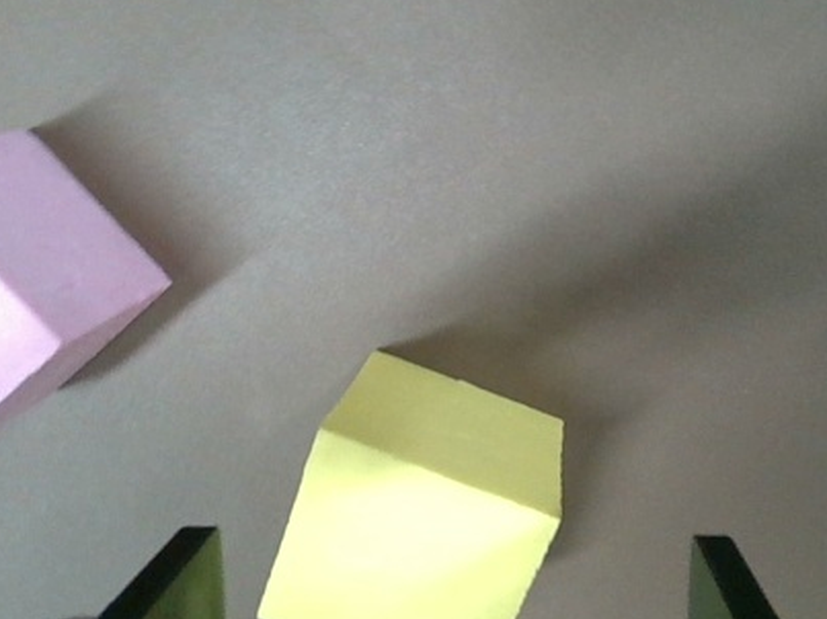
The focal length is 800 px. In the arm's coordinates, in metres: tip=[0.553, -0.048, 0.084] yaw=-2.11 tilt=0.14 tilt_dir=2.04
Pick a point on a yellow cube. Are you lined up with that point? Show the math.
Yellow cube: at (419, 521)
Spot straight below the gripper: (475, 499)
Error right in the picture ~ -0.015 m
Error up in the picture ~ -0.006 m
Picture right, in the arm's axes = (cos(yaw), sin(yaw)) = (cos(-2.11), sin(-2.11)) = (-0.513, -0.858)
Picture up, in the arm's axes = (-sin(yaw), cos(yaw)) = (0.858, -0.513)
Move = error right * picture right + error up * picture up = -0.015 * (-0.513, -0.858) + (-0.006) * (0.858, -0.513) = (0.003, 0.016) m
New position = tip + move = (0.553, -0.048) + (0.003, 0.016) = (0.556, -0.032) m
Length of the move = sqrt(0.003**2 + 0.016**2) = 0.016 m
Lined up (within 0.02 m)? 0.016 < 0.02, so yes
